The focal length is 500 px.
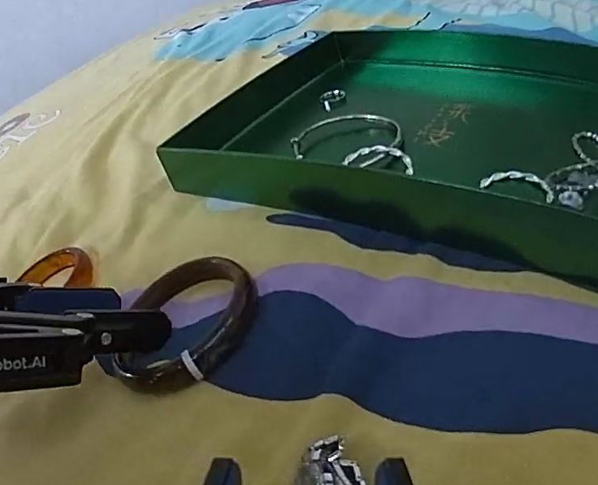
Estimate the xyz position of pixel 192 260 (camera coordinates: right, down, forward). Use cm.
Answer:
(-5.6, 0.9, 26.2)

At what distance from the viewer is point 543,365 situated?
157 mm

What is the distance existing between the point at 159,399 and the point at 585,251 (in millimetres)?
182

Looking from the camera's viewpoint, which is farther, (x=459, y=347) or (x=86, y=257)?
(x=86, y=257)

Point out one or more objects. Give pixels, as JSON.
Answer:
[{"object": "bed", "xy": [154, 135]}]

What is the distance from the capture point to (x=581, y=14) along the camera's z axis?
1.432 feet

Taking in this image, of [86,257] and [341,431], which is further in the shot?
[86,257]

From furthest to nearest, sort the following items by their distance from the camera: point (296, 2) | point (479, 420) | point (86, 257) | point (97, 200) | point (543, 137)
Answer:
point (296, 2) → point (97, 200) → point (86, 257) → point (543, 137) → point (479, 420)

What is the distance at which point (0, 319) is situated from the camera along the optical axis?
0.519 feet

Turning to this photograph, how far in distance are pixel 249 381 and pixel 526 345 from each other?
0.10 m

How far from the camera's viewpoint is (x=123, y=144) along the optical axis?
17.27 inches

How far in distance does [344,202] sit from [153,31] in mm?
1026

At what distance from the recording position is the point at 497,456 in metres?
0.14

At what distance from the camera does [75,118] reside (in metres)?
0.60

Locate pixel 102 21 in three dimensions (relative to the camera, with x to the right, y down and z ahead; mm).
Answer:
(-798, -953, 1821)

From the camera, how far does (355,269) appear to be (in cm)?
21.9

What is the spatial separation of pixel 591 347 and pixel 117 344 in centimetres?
18.7

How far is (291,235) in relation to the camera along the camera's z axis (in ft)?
0.82
